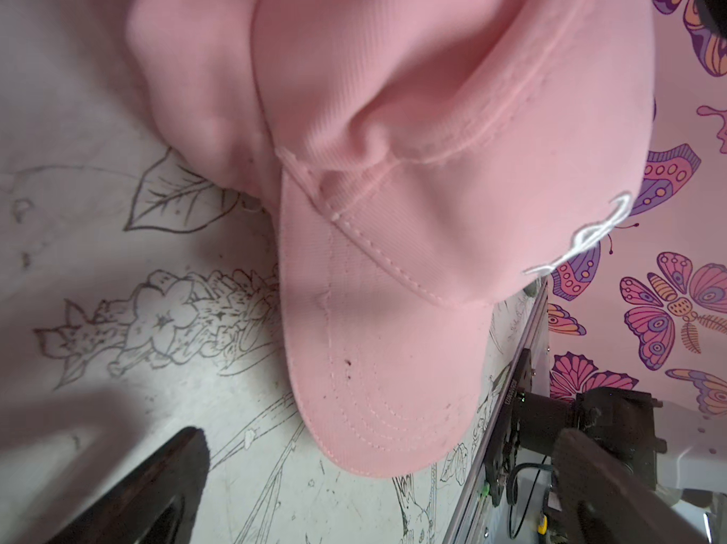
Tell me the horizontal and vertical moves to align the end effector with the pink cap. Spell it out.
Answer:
One centimetre right, eight centimetres up.
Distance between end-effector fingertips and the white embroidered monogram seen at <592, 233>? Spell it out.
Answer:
Eight centimetres.
